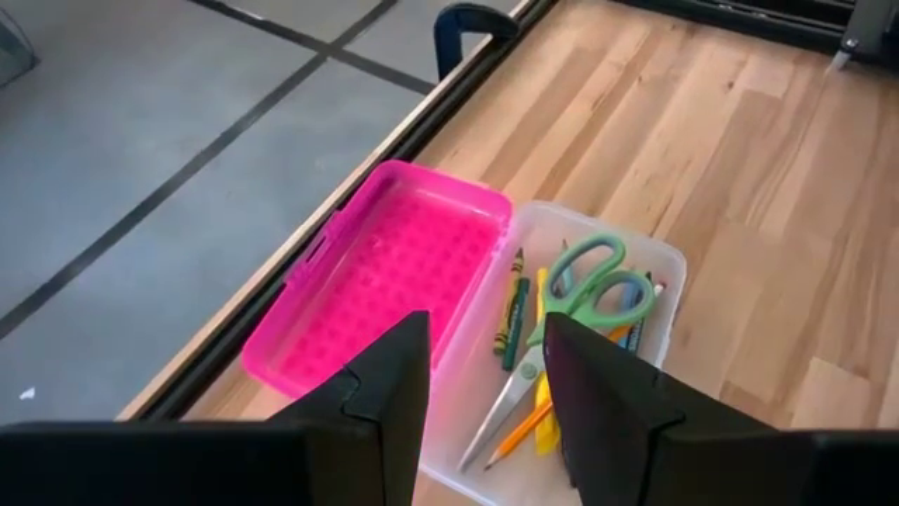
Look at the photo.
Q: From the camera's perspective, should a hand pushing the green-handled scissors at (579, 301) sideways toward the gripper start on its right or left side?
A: right
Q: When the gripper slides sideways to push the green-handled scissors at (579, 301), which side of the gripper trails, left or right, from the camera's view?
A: left
